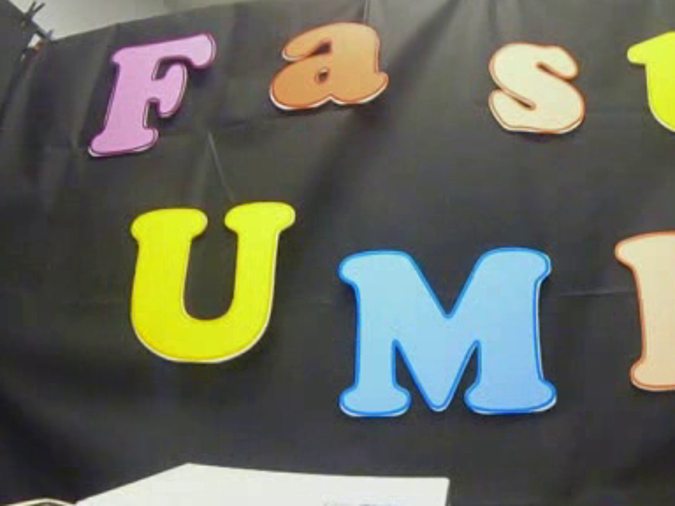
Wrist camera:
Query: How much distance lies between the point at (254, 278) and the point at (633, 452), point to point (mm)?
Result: approximately 718 mm
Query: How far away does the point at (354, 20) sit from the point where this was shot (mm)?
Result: approximately 1146 mm
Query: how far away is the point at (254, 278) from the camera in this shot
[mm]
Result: approximately 985 mm
